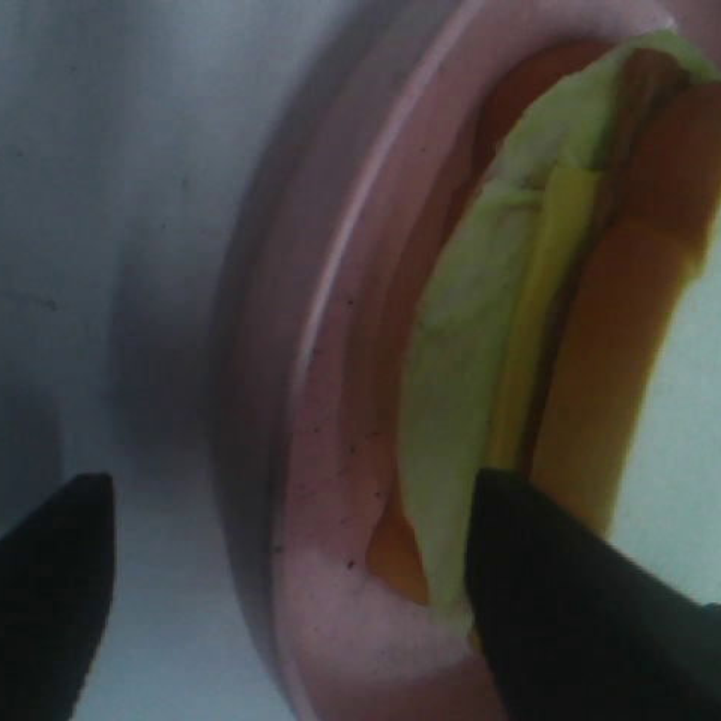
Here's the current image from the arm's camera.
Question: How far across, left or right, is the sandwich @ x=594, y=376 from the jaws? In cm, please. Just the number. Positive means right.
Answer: 6.0

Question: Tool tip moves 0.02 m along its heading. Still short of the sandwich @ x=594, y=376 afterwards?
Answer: Yes

